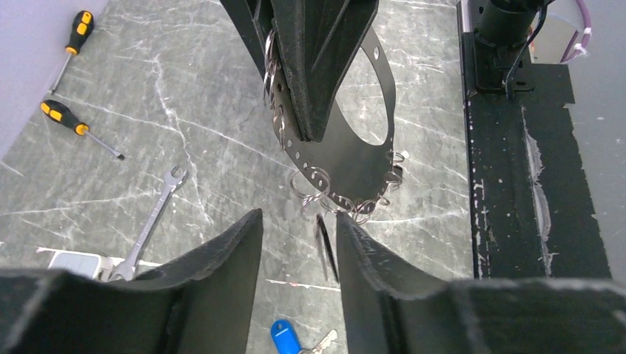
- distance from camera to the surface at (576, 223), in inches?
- I'd say 12.8 in.
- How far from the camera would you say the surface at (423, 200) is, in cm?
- Close to 36.9 cm.
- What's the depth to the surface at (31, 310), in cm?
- The depth is 3.1 cm.
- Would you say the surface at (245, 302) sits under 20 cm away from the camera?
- Yes
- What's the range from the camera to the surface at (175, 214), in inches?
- 16.3 in from the camera.
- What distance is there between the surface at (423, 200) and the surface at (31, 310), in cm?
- 37.2 cm
